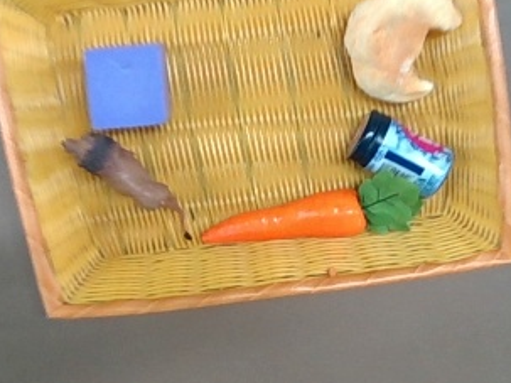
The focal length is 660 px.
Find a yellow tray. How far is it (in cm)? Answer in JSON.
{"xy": [247, 7], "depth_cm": 55.7}
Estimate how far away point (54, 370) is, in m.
0.60
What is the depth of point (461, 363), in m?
0.60
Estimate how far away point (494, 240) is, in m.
0.54
